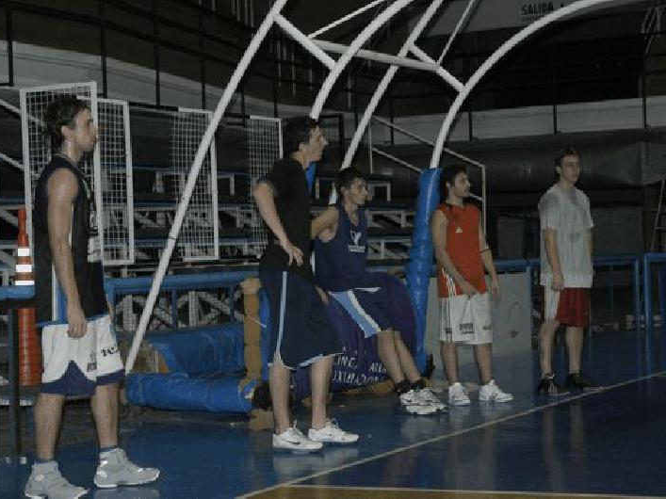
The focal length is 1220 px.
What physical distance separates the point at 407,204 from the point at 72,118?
1161cm

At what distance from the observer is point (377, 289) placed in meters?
9.17

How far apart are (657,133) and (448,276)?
10095mm

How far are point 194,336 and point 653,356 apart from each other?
215 inches

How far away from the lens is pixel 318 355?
7593mm

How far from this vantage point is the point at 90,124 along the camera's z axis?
20.9 feet

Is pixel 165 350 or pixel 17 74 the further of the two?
pixel 17 74

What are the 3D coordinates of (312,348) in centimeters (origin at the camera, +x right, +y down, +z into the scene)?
(-13, 62, 758)

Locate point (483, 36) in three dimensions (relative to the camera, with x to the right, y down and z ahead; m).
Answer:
(2.51, -3.55, 20.39)

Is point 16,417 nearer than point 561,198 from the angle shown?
Yes

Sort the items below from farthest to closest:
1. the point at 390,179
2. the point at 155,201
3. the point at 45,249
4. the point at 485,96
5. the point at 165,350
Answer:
the point at 485,96 > the point at 390,179 > the point at 155,201 > the point at 165,350 > the point at 45,249

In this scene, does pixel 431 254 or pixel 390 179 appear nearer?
pixel 431 254

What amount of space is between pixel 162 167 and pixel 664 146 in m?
7.93

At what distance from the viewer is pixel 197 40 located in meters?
17.7

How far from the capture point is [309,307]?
7604mm

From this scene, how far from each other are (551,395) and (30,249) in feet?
13.9

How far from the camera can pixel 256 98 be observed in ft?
58.1

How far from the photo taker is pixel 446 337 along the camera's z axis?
9675 mm

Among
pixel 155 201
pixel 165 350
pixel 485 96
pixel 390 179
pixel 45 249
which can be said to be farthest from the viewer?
pixel 485 96

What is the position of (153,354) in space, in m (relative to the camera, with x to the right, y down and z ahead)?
(-1.38, 0.81, 9.39)

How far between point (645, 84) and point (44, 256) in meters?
15.1

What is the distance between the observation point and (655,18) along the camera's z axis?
66.2 feet

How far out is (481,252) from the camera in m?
9.92
